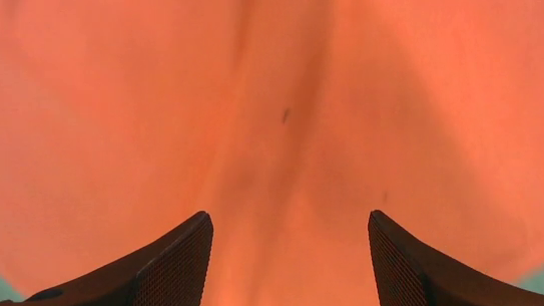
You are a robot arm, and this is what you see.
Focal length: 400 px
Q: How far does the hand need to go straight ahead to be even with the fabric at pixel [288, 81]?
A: Close to 7.7 cm.
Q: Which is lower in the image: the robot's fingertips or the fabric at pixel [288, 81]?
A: The robot's fingertips are lower in the image.
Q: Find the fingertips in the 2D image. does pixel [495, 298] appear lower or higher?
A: Pixel [495, 298] is lower in the 2D image.
